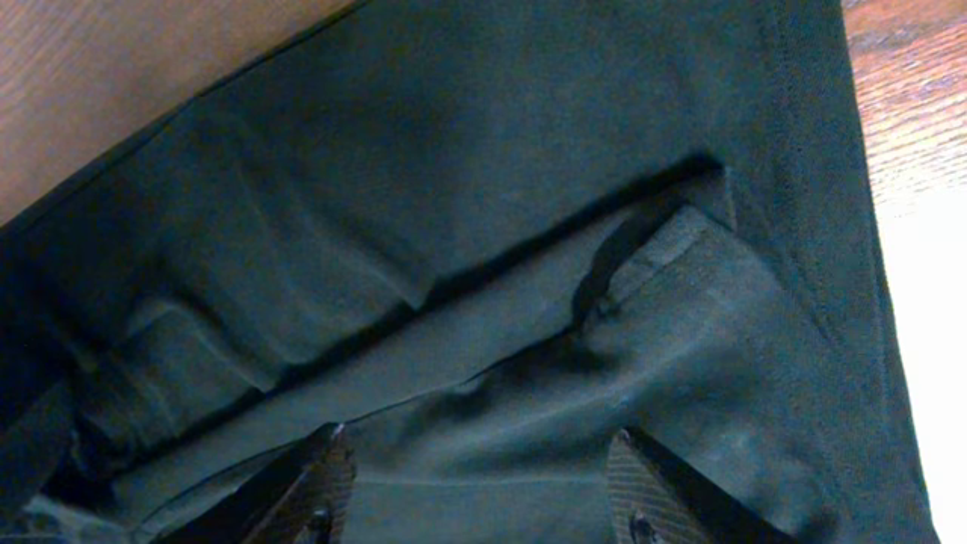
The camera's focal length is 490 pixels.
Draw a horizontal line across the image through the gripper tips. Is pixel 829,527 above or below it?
In the image, pixel 829,527 is below the gripper tips.

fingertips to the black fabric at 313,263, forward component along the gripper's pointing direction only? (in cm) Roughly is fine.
That'd be 14 centimetres.

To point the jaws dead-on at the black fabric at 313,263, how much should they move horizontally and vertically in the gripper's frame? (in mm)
You'd move 80 millimetres left and 23 millimetres down.

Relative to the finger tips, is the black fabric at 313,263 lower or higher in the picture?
The black fabric at 313,263 is higher in the picture.

